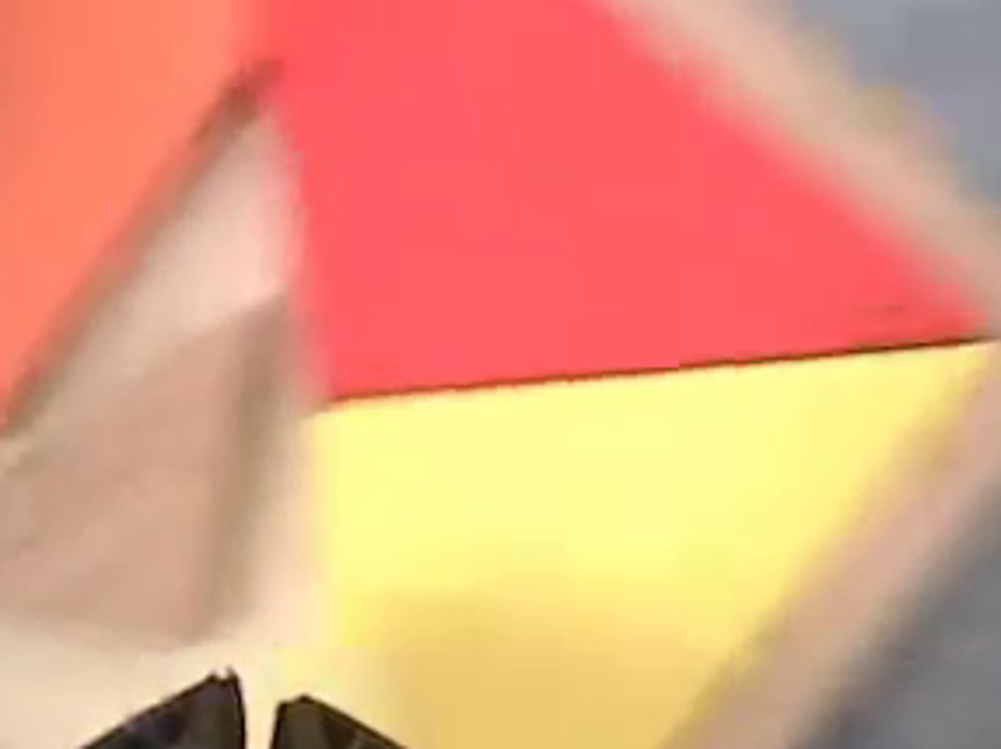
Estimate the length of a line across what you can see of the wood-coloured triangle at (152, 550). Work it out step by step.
True size: about 2.6 cm
Opposite edges: (48, 424), (211, 620)
Size in the image = sqrt((211 - 48)^2 + (620 - 424)^2) = 255 px
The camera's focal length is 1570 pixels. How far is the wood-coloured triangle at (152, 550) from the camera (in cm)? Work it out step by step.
Distance from the camera = focal length * true size / size in the image = 1570 * 2.6 / 255 = 16.0 cm
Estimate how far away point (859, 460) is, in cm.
15.7
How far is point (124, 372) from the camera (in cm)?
15.7
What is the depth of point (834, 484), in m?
0.157
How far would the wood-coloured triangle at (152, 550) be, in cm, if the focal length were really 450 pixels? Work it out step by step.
Distance from the camera = focal length * true size / size in the image = 450 * 2.6 / 255 = 4.6 cm
